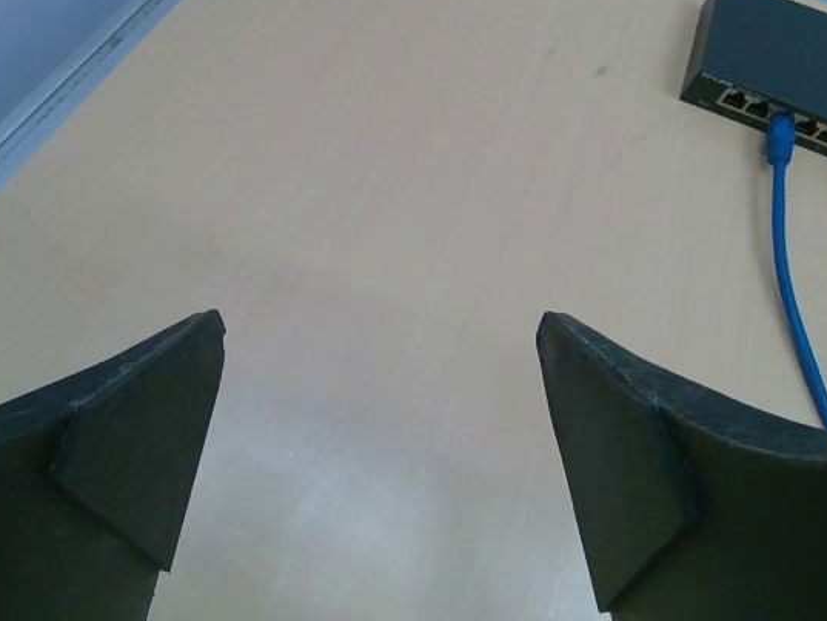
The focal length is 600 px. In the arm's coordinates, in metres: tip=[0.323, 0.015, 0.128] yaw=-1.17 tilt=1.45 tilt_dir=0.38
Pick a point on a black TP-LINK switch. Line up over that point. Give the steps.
Black TP-LINK switch: at (767, 54)
Spot straight below the gripper: (358, 446)
Error right in the image ≈ 0.235 m
Error up in the image ≈ 0.225 m
Image right, in the arm's axes = (cos(yaw), sin(yaw)) = (cos(-1.17), sin(-1.17)) = (0.390, -0.921)
Image up, in the arm's axes = (-sin(yaw), cos(yaw)) = (0.921, 0.390)
Move = error right · image right + error up · image up = 0.235 · (0.390, -0.921) + 0.225 · (0.921, 0.390) = (0.299, -0.129) m
Goal = tip + move = (0.323, 0.015) + (0.299, -0.129) = (0.622, -0.114) m
Length of the move = √(0.299² + (-0.129)²) = 0.326 m
Lined up before moving (within 0.02 m)? 0.326 ≥ 0.02, so no
